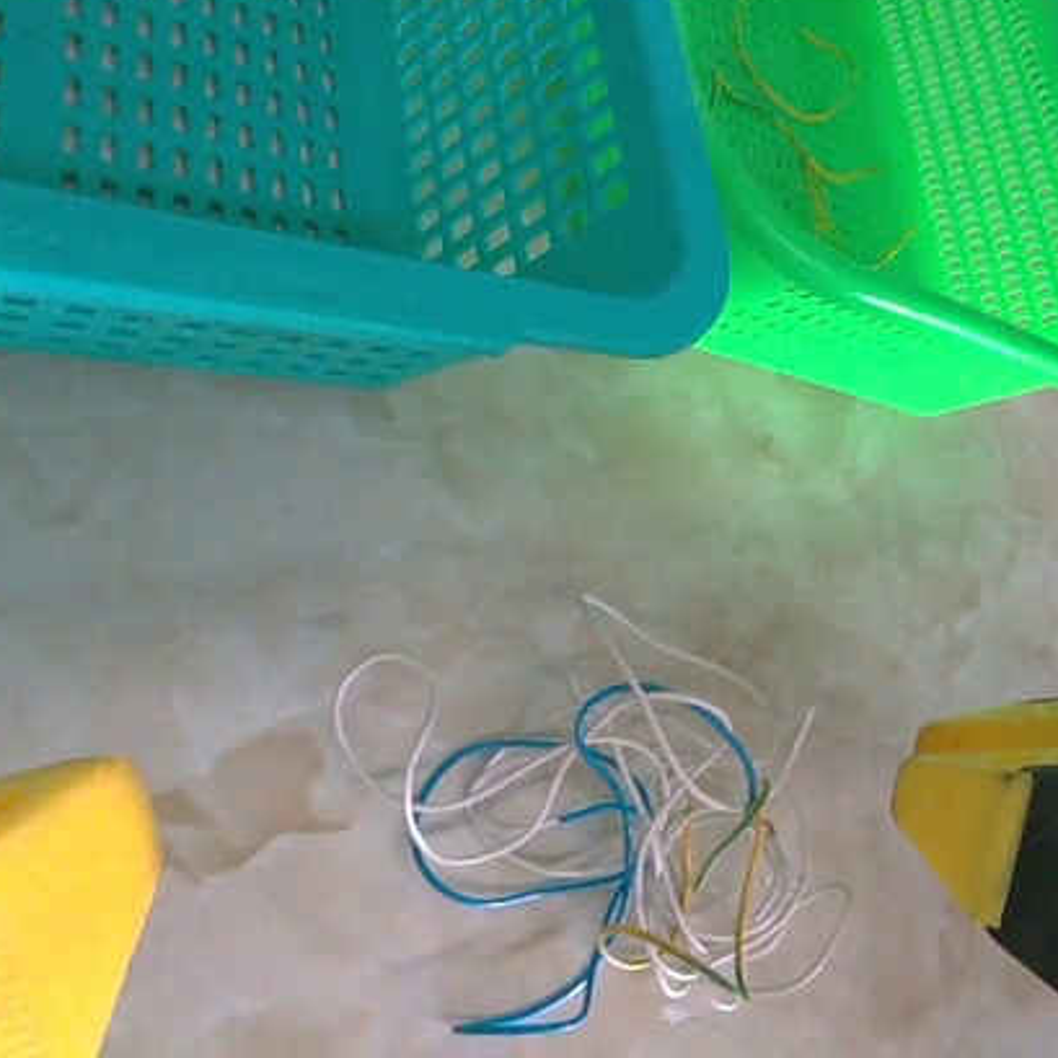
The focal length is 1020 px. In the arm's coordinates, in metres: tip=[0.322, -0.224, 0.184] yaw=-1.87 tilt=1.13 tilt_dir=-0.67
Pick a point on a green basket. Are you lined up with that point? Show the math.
Green basket: pixel (942, 244)
Spot straight below the gripper: (157, 946)
Error right in the picture: about 0.270 m
Error up in the picture: about 0.321 m
Picture right, in the arm's axes = (cos(yaw), sin(yaw)) = (cos(-1.87), sin(-1.87)) = (-0.295, -0.956)
Picture up, in the arm's axes = (-sin(yaw), cos(yaw)) = (0.956, -0.295)
Move = error right * picture right + error up * picture up = 0.270 * (-0.295, -0.956) + 0.321 * (0.956, -0.295) = (0.227, -0.353) m
Goal = tip + move = (0.322, -0.224) + (0.227, -0.353) = (0.549, -0.577) m
Length of the move = sqrt(0.227^2 + (-0.353)^2) = 0.420 m
Lined up (within 0.02 m)? 0.420 >= 0.02, so no
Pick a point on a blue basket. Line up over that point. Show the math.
Blue basket: pixel (195, 81)
Spot straight below the gripper: (157, 946)
Error right in the picture: about -0.049 m (measured parallel to the ground, though from here the point appears right of the landing spot)
Error up in the picture: about 0.218 m
Picture right, in the arm's axes = (cos(yaw), sin(yaw)) = (cos(-1.87), sin(-1.87)) = (-0.295, -0.956)
Picture up, in the arm's axes = (-sin(yaw), cos(yaw)) = (0.956, -0.295)
Move = error right * picture right + error up * picture up = -0.049 * (-0.295, -0.956) + 0.218 * (0.956, -0.295) = (0.223, -0.017) m
Goal = tip + move = (0.322, -0.224) + (0.223, -0.017) = (0.545, -0.241) m
Length of the move = sqrt(0.223^2 + (-0.017)^2) = 0.224 m
Lined up to begin with (within 0.02 m)? 0.224 >= 0.02, so no
